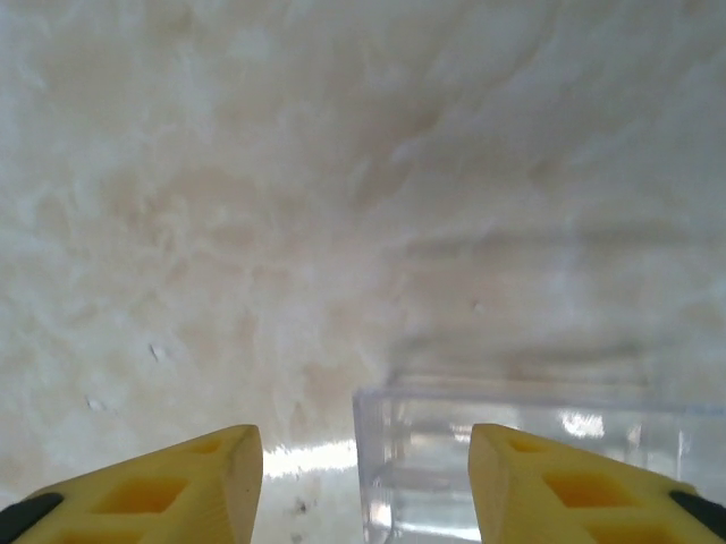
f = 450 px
Question: Does the point at (539,129) appear closer to the camera than the point at (135,217) in this picture?
Options: Yes | No
Answer: Yes

Question: Need the camera-distance difference: the point at (165,27) minus the point at (639,320).
Options: 1.6 centimetres | 6.0 centimetres | 0.8 centimetres | 3.1 centimetres
Answer: 3.1 centimetres

Question: Please compute the straight-line distance between the point at (165,27) and the point at (364,128).
Options: 5.8 centimetres | 10.5 centimetres
Answer: 10.5 centimetres

Question: How far is the point at (681,468) from me, looking through this camera?
Options: 10.9 centimetres | 17.2 centimetres
Answer: 17.2 centimetres

Question: In this picture, how far from the camera is the point at (364,128)?
Options: 18.5 centimetres | 30.4 centimetres | 11.2 centimetres
Answer: 18.5 centimetres

Question: What's the range from the camera to the point at (419,430)?
Options: 19.4 centimetres | 3.3 centimetres | 10.7 centimetres | 5.9 centimetres
Answer: 19.4 centimetres

